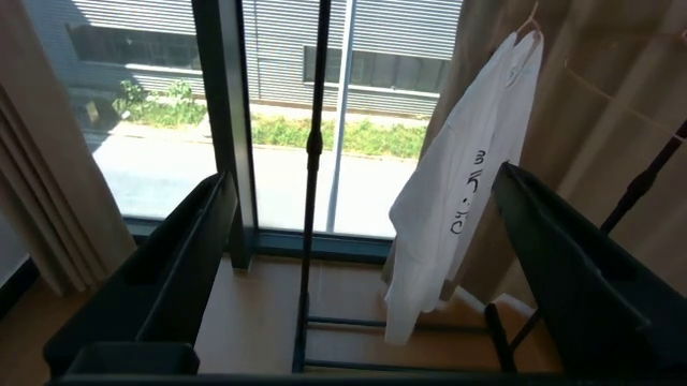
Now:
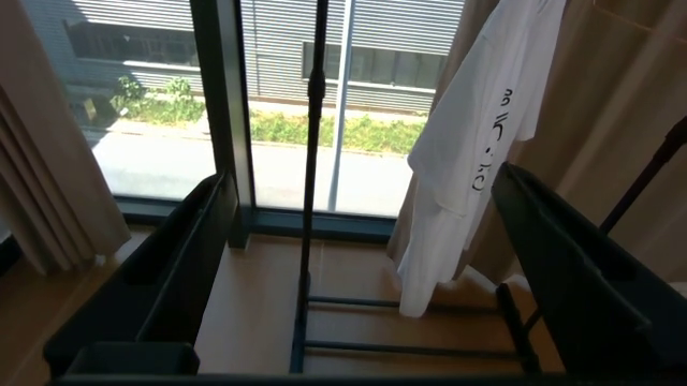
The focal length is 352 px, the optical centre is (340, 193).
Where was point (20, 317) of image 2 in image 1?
[39, 337]
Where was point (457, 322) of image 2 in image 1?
[447, 341]
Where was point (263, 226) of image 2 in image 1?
[265, 248]
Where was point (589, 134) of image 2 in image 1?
[574, 178]
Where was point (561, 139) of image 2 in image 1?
[548, 182]
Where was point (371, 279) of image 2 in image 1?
[367, 298]
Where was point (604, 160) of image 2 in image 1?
[588, 200]
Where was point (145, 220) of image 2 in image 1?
[152, 239]
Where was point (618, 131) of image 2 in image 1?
[601, 175]
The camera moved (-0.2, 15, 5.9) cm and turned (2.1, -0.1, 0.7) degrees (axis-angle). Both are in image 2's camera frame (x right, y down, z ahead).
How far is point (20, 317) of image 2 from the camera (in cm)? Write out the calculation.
Same point in image 1: (39, 337)
Lens distortion: small
Without the rotation = (39, 337) rotated by (-2.1, 0.1, -0.7) degrees = (37, 356)
Parallax in y = 356 - 317 = 39 px
Pixels from centre = 356 - 193 = 163 px
Depth = (focal length * move down - pixels from centre * move ahead) / parallax = (352 * 15 - 163 * 5.9) / 39 = (5280 - 961.7) / 39 = 4318.3 / 39 = 110.7 cm
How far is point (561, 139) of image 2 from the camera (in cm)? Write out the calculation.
Same point in image 1: (548, 182)
Lens distortion: small
Without the rotation = (548, 182) rotated by (-2.1, 0.1, -0.7) degrees = (549, 192)
Parallax in y = 192 - 139 = 53 px
Pixels from centre = 192 - 193 = -1 px
Depth = (focal length * move down - pixels from centre * move ahead) / parallax = (352 * 15 - (-1) * 5.9) / 53 = (5280 - (-5.9)) / 53 = 5285.9 / 53 = 99.7 cm
